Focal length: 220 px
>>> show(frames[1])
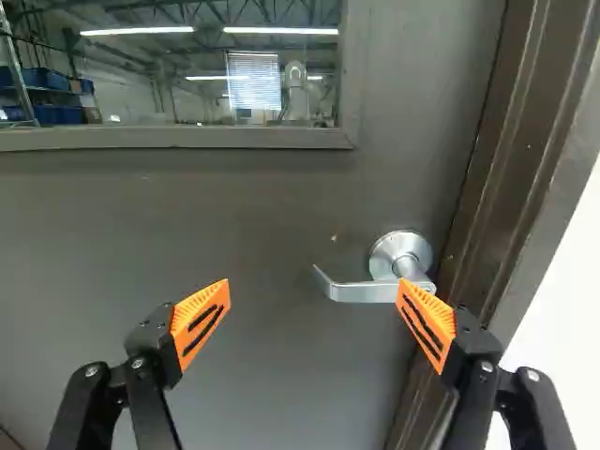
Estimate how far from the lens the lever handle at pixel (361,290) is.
The camera is 24.7 cm from the lever handle at pixel (361,290).
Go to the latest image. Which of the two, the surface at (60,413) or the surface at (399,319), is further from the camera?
The surface at (399,319), it's more distant.
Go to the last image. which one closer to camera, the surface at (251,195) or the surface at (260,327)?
the surface at (251,195)
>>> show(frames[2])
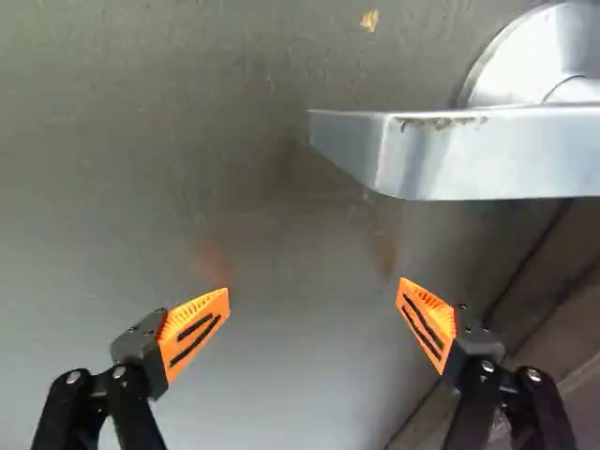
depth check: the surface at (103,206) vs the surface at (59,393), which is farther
The more distant is the surface at (103,206).
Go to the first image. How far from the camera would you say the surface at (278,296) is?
It's roughly 32.2 cm from the lens.
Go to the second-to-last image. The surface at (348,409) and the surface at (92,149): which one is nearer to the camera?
The surface at (92,149), by the look of it.
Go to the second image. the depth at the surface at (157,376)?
The depth is 10.5 cm.
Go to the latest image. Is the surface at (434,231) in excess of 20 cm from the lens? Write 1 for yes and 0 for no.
0
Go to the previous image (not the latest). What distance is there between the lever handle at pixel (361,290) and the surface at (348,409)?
That's roughly 33.3 cm.
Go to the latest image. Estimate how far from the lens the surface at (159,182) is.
Estimated at 12.6 cm.
